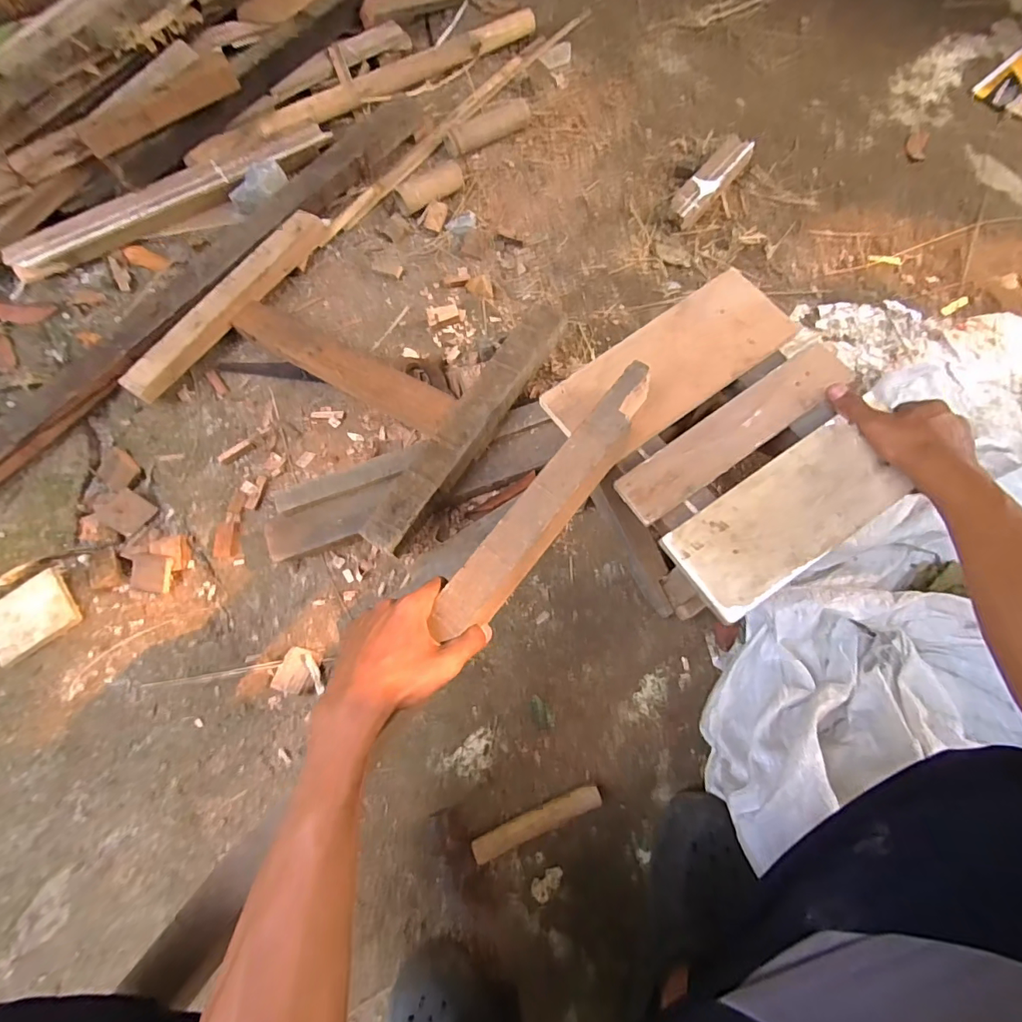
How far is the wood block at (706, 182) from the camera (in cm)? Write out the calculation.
Edges: (752, 140), (674, 224)
Physical size ~ 23.0 cm
Size in the image = sqrt((752 - 674)**2 + (224 - 140)**2) = 115 px
Focal length ~ 480 px
Distance from the camera = focal length * physical size / size in the image = 480 * 23.0 / 115 = 96.0 cm
